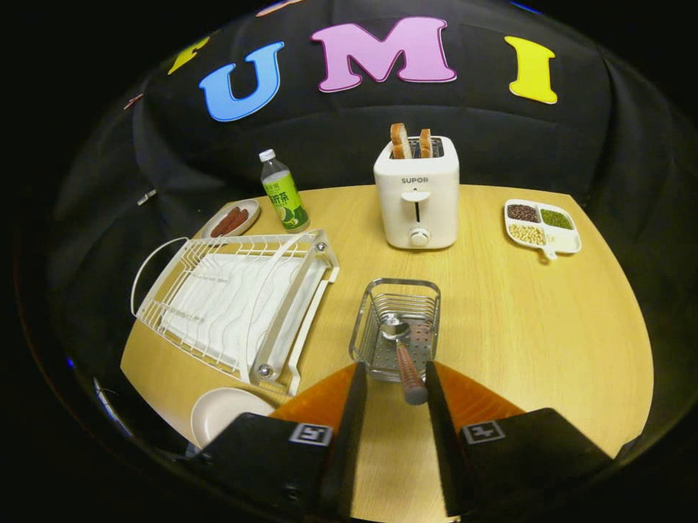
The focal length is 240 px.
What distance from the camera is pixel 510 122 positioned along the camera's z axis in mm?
415

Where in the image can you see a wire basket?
[422, 356]

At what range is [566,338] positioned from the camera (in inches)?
7.59

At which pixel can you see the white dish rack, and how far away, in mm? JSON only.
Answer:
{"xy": [240, 305], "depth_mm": 386}

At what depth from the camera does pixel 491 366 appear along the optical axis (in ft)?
0.70

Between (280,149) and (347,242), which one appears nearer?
(347,242)

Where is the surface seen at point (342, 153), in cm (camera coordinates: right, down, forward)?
(-3.4, -35.2, 62.0)

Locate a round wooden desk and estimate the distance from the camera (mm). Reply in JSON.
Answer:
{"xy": [509, 327], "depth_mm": 241}

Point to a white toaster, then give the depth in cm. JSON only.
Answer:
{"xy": [416, 196], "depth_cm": 29.9}

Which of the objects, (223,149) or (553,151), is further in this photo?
(223,149)

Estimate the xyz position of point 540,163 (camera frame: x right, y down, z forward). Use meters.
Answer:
(0.536, -0.352, 0.472)

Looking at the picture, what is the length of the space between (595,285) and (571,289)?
2.24 inches

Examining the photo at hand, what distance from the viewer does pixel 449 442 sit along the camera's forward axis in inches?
2.18

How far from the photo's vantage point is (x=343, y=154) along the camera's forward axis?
2.039 feet

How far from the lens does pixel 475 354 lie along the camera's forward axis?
0.760 ft

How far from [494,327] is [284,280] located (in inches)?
13.29

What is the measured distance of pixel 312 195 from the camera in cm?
64.7

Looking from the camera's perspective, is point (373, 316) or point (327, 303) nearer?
point (373, 316)

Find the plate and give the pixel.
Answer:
(219, 414)

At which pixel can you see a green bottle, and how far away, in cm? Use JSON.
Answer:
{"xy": [283, 192], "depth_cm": 44.7}

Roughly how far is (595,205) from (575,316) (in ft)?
2.24

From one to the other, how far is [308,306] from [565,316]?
37.9 cm

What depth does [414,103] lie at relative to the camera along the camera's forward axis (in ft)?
1.50
